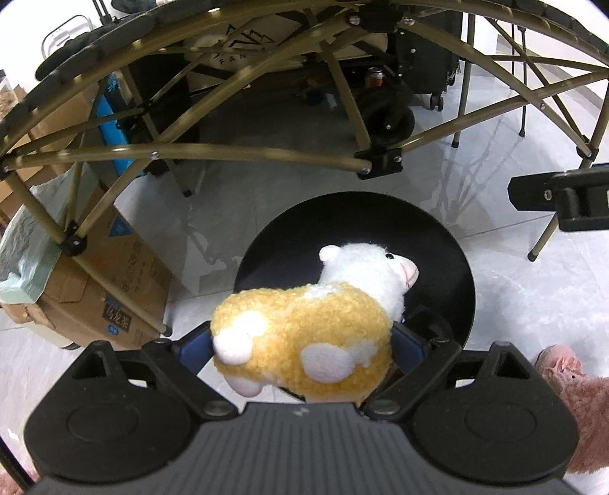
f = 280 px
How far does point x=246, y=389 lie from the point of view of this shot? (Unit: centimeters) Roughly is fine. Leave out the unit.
12

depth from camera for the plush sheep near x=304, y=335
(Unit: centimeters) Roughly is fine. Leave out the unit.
11

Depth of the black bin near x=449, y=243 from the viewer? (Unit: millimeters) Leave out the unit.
247

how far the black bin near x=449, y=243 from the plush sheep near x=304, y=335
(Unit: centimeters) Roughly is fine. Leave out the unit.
20

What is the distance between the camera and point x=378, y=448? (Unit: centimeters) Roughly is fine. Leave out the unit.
5

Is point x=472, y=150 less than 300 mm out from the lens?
no

